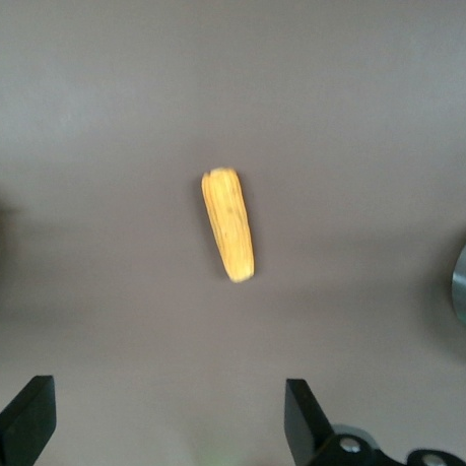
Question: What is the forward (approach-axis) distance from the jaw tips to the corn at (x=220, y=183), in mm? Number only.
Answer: 365

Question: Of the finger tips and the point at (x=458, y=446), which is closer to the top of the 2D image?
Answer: The finger tips

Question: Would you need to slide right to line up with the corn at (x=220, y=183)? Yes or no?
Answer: Yes

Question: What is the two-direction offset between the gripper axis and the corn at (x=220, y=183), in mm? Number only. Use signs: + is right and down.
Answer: [42, -99]

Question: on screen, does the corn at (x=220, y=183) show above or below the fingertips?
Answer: Above

